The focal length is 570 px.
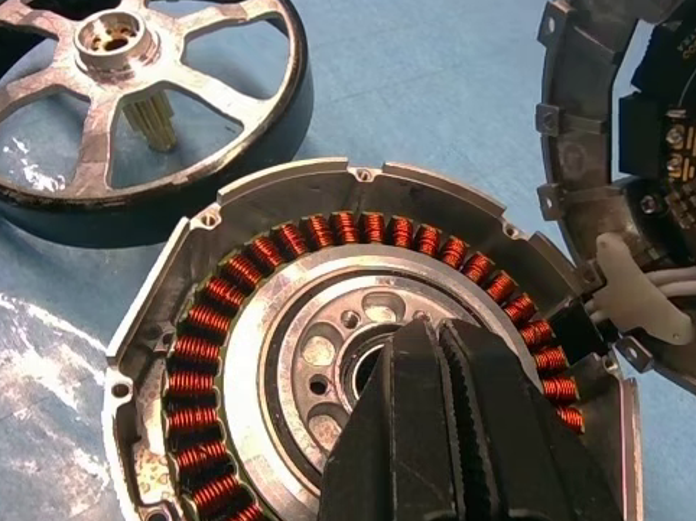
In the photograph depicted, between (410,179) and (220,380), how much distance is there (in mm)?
59

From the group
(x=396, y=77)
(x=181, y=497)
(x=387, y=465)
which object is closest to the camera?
(x=387, y=465)

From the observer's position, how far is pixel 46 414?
11.8cm

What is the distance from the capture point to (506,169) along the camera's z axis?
0.188m

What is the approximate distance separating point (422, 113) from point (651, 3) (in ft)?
0.347

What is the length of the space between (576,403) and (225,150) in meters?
0.093

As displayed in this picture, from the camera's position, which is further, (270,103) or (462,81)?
(462,81)

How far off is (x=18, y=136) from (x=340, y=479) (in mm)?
137

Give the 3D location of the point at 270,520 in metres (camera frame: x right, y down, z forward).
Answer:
(-0.012, 0.041, 0.090)

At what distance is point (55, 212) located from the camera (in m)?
0.120

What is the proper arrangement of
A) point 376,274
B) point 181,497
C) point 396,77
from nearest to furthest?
point 181,497, point 376,274, point 396,77

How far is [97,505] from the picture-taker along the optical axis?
0.111m

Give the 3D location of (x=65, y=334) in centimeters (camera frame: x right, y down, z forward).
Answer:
(-6.2, 1.6, 12.7)

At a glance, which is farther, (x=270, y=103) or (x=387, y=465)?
(x=270, y=103)

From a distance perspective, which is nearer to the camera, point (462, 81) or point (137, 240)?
point (137, 240)

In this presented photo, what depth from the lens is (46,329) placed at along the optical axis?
127 millimetres

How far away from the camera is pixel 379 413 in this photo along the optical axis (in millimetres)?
74

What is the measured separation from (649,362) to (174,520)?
0.293 ft

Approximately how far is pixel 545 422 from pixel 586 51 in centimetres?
6.8

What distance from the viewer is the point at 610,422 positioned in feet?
0.360

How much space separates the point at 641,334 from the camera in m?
0.108

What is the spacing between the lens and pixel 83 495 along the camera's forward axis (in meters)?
0.111

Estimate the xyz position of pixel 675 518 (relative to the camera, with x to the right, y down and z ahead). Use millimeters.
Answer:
(80, 63, 134)
